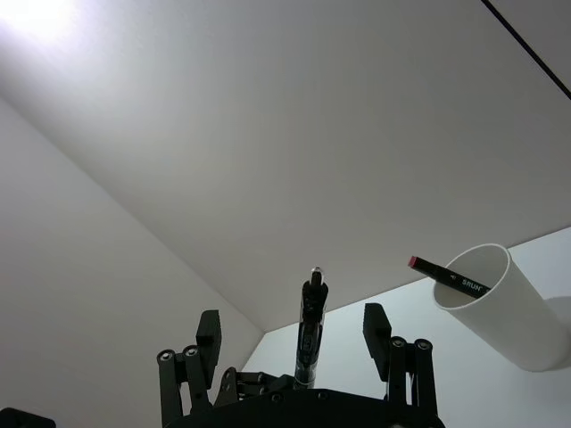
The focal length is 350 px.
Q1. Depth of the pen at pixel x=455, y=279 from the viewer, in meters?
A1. 0.382

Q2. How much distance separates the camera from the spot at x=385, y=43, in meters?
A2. 0.423

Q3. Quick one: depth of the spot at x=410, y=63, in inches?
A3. 16.7

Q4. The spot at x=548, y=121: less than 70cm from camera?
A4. Yes.

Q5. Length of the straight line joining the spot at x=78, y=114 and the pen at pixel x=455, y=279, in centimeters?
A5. 88.1

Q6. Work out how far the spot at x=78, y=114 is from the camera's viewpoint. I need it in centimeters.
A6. 84.2

